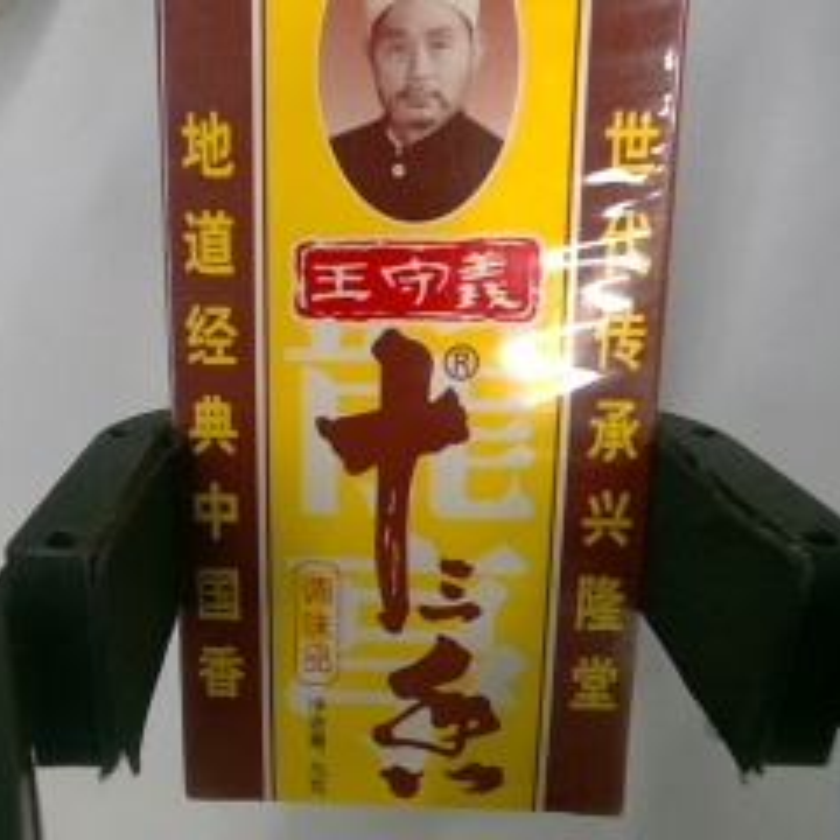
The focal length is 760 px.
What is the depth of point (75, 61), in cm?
17.6
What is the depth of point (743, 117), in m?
0.132
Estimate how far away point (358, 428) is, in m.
0.082
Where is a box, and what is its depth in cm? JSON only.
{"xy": [421, 145], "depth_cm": 7.6}
